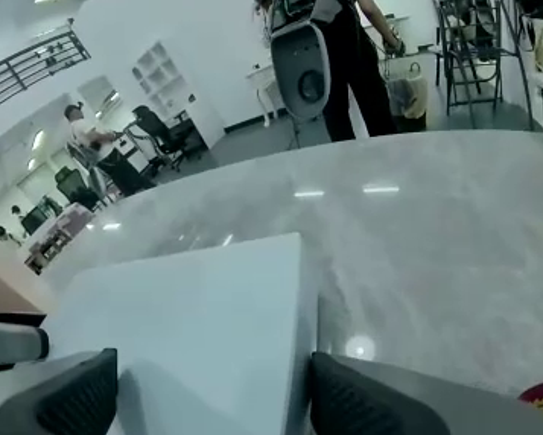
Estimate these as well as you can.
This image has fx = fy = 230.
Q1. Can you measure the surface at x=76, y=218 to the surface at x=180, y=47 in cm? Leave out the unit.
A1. 332

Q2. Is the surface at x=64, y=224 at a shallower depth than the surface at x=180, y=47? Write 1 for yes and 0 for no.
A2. 1

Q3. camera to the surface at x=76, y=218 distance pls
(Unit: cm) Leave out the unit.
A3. 120

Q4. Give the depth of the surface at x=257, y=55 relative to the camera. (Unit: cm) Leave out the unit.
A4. 298

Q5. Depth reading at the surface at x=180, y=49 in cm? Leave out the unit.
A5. 308

